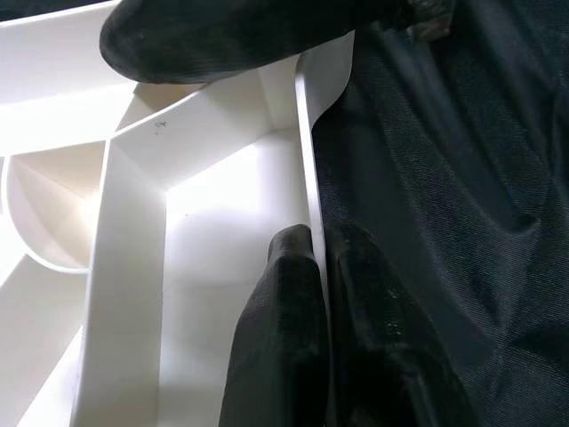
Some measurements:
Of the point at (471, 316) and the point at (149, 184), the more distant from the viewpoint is the point at (149, 184).
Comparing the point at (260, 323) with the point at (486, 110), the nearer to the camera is the point at (260, 323).
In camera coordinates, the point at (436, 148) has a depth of 13.4 centimetres.
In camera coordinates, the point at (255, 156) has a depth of 16.1 centimetres.
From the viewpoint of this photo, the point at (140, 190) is 14.7 centimetres away.
